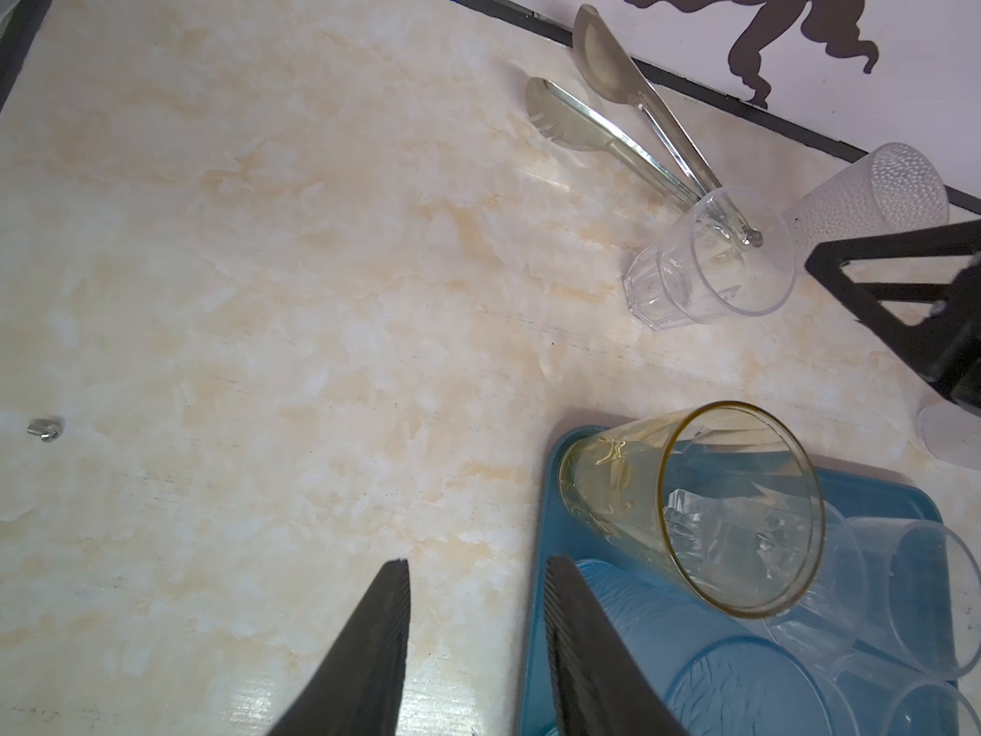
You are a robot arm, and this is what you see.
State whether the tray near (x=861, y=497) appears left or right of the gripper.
Right
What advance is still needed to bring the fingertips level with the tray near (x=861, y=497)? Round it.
About 20 cm
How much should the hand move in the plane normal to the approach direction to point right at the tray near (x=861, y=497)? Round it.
Right: 34 cm, then down: 18 cm
